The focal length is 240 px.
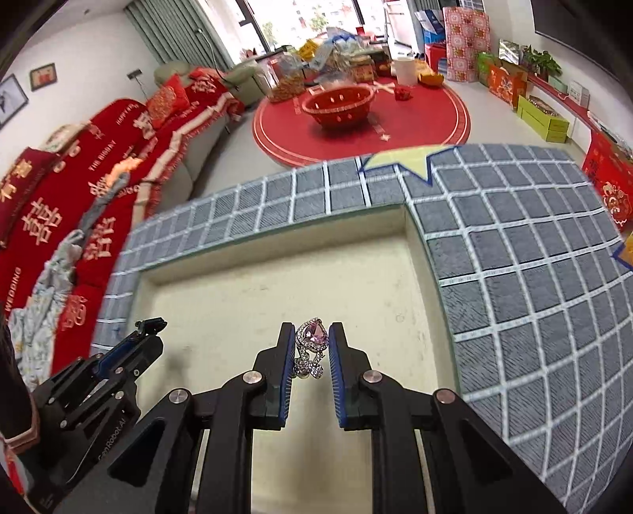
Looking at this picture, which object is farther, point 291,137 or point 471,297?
point 291,137

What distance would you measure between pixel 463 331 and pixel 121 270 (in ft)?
1.53

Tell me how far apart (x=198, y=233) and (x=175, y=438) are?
28.0 cm

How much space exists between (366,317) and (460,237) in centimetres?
10.5

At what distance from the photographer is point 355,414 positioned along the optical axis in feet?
0.21

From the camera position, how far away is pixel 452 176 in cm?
20.5

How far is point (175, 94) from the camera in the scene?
1.29 meters

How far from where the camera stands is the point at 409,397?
68mm

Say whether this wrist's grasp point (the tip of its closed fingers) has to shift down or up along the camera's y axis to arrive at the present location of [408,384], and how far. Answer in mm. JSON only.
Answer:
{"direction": "down", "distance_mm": 37}

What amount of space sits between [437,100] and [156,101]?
1990 mm

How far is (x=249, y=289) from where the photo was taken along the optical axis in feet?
0.69

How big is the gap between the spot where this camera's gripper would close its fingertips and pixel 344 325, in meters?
0.05

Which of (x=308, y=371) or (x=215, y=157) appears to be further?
(x=215, y=157)

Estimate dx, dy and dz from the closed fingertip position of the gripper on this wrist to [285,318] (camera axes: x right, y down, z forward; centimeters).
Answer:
(-2.0, 0.1, 5.6)

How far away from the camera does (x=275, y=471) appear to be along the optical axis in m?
0.13

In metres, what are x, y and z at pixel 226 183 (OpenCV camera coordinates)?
(-0.514, -0.535, 1.368)

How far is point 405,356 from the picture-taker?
145 mm

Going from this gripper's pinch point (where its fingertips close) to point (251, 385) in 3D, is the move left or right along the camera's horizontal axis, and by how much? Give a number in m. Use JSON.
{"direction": "left", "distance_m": 0.020}

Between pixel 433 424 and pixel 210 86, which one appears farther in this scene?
pixel 210 86

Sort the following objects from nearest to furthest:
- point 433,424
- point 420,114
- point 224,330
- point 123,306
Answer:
point 433,424 → point 224,330 → point 123,306 → point 420,114

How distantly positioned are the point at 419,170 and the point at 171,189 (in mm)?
1157

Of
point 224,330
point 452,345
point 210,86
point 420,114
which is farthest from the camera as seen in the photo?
point 210,86

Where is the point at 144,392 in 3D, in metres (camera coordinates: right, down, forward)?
(-0.176, 0.129, 0.191)

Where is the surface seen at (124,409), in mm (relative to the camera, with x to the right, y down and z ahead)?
(-112, 84, 97)

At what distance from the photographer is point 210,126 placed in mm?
1381

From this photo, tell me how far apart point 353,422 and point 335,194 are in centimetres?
21.8

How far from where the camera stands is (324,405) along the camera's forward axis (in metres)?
0.14
